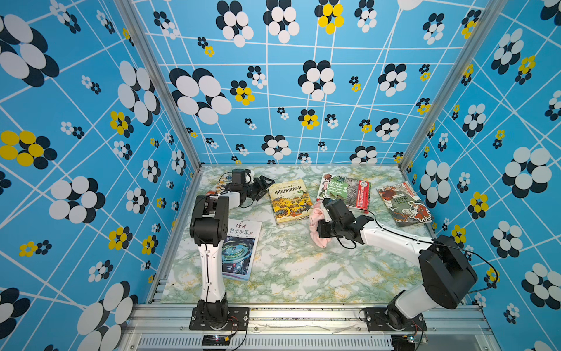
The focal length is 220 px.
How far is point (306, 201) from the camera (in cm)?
105.4
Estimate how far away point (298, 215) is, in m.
1.008
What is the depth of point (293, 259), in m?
0.888
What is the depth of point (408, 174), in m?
1.225
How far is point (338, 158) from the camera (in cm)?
123.6
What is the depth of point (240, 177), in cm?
87.2
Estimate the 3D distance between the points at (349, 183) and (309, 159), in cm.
27.3
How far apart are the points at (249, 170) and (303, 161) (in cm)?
35.6
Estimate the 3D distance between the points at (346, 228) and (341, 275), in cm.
28.7
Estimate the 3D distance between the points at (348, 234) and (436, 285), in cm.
24.5
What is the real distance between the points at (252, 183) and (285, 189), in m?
0.191
